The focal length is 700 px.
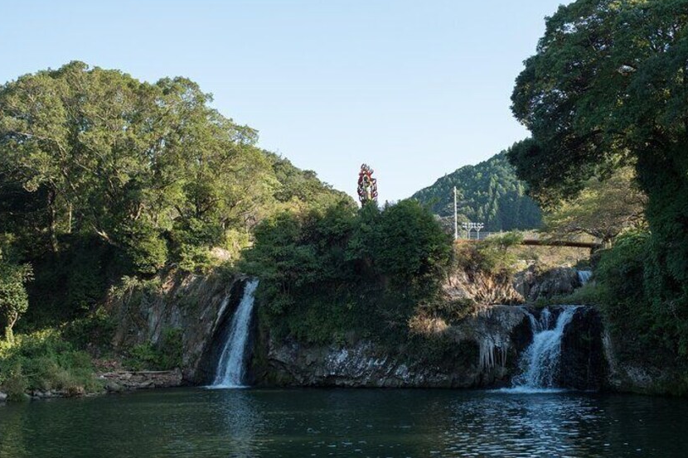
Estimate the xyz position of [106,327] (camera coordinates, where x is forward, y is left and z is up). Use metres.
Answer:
(44.97, 15.35, -6.38)

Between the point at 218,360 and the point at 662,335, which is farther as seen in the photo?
the point at 218,360

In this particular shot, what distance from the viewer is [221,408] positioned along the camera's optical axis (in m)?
27.5

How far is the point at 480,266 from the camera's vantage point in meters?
37.3

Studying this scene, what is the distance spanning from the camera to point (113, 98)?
46.5m

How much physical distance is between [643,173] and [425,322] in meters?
12.4

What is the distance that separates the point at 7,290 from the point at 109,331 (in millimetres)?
6731

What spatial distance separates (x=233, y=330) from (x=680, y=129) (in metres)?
25.8

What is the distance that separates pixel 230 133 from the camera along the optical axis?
4860cm

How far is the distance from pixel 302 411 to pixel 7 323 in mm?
28183

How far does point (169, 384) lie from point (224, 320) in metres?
4.73

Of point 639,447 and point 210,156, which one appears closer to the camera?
point 639,447

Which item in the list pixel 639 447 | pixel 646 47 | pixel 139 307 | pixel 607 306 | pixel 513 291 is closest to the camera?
pixel 639 447

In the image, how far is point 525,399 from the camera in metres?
27.2

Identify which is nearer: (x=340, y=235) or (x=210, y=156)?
(x=340, y=235)

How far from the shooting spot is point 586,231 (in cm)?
5235

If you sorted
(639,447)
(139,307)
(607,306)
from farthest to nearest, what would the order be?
(139,307) → (607,306) → (639,447)

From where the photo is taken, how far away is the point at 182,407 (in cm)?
2851

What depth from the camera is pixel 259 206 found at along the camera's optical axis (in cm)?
4932

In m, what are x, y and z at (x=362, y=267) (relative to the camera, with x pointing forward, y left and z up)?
(38.28, -1.02, -2.10)

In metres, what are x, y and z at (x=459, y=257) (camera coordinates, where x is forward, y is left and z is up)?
(37.02, -6.14, -1.54)

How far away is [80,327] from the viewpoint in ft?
150

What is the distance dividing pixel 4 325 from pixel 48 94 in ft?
51.8
